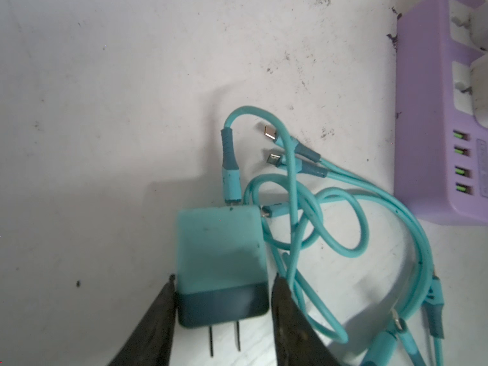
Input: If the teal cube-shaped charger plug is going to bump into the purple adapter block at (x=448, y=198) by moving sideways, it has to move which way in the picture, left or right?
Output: right
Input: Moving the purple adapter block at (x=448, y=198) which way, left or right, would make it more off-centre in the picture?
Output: right
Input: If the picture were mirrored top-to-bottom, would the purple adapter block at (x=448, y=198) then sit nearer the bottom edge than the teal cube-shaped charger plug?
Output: yes
